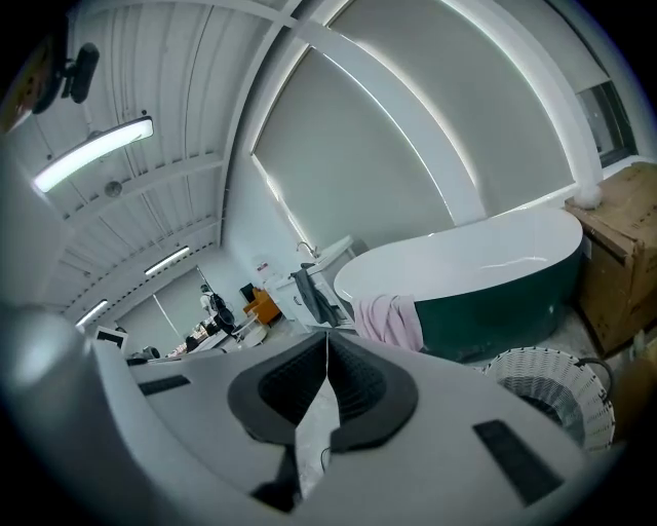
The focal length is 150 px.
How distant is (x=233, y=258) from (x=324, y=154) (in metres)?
4.371

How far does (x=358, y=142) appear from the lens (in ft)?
3.462

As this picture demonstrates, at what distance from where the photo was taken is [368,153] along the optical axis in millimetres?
1066

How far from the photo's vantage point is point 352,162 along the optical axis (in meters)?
1.178

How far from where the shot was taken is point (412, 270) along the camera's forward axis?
101.4 cm

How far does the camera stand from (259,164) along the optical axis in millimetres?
1813

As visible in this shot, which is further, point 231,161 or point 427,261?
point 231,161

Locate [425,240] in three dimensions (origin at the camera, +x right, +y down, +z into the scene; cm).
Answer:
(62.8, -11.2, 92.6)

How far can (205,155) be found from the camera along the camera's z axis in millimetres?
1688

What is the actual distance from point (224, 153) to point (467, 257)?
9.561 feet

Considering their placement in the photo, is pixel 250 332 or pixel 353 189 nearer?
pixel 353 189

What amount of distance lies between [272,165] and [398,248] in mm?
1766

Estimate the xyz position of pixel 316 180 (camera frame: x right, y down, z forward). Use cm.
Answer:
(-13.4, -78.3, 147.1)

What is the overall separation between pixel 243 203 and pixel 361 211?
2043mm

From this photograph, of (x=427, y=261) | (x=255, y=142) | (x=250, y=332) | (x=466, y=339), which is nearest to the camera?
(x=466, y=339)

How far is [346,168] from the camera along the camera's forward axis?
4.049ft

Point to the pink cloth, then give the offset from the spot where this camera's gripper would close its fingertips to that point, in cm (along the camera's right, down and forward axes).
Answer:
[392,320], offset (24.0, 17.7, 42.6)

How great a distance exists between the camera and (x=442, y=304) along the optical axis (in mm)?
441

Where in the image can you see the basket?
(549, 391)
